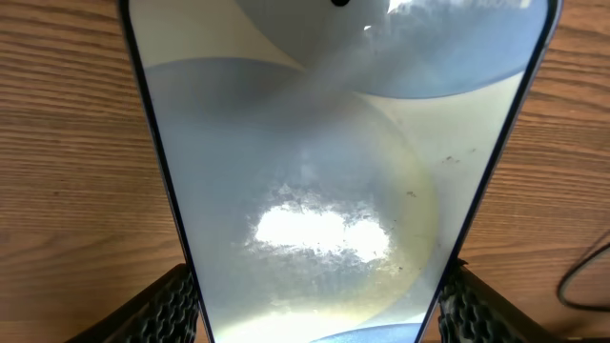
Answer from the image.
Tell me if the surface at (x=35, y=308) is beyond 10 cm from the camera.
Yep
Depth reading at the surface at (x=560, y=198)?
21.2 cm
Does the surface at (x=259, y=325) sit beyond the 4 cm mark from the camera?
Yep
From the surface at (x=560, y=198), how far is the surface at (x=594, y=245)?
8.8 cm
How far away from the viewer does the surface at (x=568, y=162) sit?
18.9 cm
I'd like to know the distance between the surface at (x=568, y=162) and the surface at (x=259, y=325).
20.6 cm
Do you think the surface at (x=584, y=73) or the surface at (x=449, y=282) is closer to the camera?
The surface at (x=449, y=282)
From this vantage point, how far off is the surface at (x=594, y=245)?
25.5 cm
